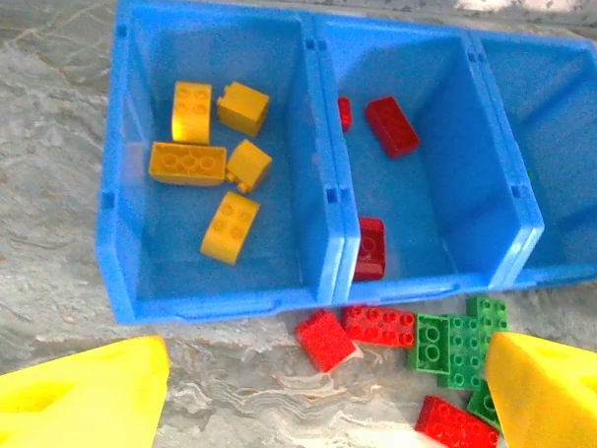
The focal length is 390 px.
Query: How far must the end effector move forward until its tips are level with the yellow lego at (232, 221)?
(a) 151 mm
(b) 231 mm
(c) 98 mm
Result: (b)
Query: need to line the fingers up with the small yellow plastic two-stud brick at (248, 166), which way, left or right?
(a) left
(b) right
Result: (a)
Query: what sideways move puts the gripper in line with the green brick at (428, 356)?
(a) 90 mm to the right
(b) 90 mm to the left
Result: (a)
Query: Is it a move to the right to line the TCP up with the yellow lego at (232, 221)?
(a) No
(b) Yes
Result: (a)
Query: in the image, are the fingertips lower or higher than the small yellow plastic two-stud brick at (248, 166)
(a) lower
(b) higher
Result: (a)
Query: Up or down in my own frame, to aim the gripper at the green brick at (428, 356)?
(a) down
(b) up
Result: (a)
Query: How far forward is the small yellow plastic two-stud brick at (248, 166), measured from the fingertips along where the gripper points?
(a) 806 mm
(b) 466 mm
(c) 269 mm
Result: (c)
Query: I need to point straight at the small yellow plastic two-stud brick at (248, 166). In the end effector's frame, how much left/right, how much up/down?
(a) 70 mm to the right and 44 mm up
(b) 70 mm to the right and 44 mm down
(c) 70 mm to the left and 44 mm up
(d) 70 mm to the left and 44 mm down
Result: (d)
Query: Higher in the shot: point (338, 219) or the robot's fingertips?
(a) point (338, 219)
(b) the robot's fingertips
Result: (a)
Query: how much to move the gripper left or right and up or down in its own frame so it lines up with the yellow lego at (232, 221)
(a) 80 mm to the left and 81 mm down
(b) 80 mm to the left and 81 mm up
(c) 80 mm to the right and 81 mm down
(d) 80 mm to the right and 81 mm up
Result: (a)
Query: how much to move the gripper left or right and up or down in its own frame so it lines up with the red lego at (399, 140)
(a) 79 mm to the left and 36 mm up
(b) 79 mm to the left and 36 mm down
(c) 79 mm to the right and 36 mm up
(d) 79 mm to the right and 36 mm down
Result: (d)
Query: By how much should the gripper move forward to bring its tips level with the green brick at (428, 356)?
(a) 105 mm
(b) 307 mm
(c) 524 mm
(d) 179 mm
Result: (d)
